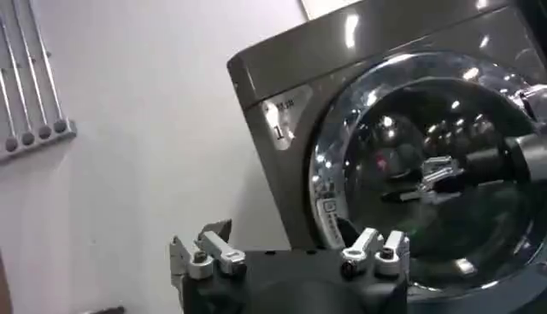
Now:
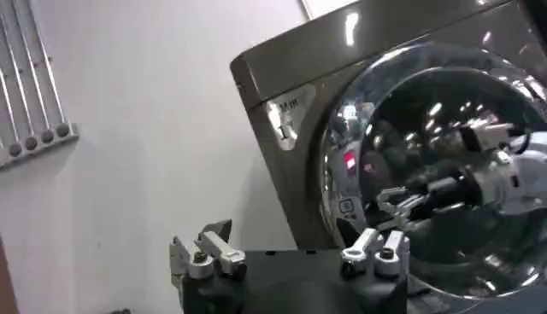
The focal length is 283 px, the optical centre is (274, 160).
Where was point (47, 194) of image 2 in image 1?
[43, 190]
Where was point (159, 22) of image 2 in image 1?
[159, 20]
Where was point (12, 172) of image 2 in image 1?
[9, 167]
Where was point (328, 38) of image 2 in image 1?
[327, 39]
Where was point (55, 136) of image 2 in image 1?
[53, 133]
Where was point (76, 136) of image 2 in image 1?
[74, 132]
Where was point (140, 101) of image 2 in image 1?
[139, 99]
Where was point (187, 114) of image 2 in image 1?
[186, 113]
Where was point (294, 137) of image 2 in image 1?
[290, 137]
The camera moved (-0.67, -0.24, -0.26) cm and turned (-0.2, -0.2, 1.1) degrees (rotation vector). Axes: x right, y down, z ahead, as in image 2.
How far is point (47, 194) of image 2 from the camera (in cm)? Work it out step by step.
In image 1: (43, 190)
Lens distortion: small
With the camera's turn undone = (43, 190) rotated by (0.2, 0.2, -1.1) degrees = (45, 193)
Parallax in x = 45 - 47 = -2 px, too small to triangulate
Estimated depth: about 151.7 cm
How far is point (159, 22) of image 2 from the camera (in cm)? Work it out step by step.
In image 1: (159, 20)
Lens distortion: small
With the camera's turn undone = (159, 20) rotated by (0.2, 0.2, -1.1) degrees = (157, 21)
Parallax in x = 157 - 159 = -2 px, too small to triangulate
Estimated depth: about 156.0 cm
